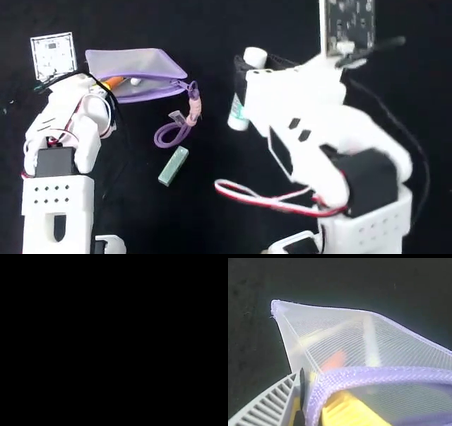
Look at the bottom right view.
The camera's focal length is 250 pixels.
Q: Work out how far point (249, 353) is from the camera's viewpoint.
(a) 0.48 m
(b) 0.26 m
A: (b) 0.26 m
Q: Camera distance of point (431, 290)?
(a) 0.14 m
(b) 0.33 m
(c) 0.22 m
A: (b) 0.33 m
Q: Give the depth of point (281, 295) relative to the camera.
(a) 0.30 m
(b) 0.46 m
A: (a) 0.30 m
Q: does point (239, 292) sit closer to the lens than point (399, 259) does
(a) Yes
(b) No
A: (a) Yes
